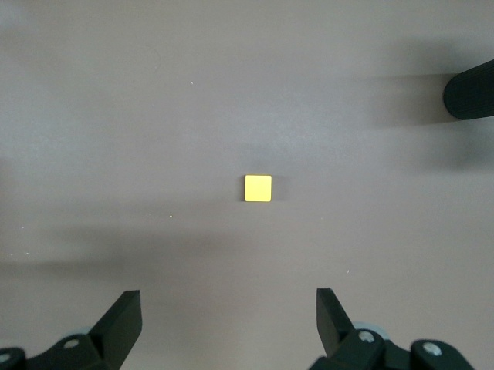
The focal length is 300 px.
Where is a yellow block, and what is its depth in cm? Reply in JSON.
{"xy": [258, 184], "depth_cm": 56.5}
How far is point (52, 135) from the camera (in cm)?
60.3
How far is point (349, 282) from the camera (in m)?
0.63
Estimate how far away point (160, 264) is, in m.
0.63
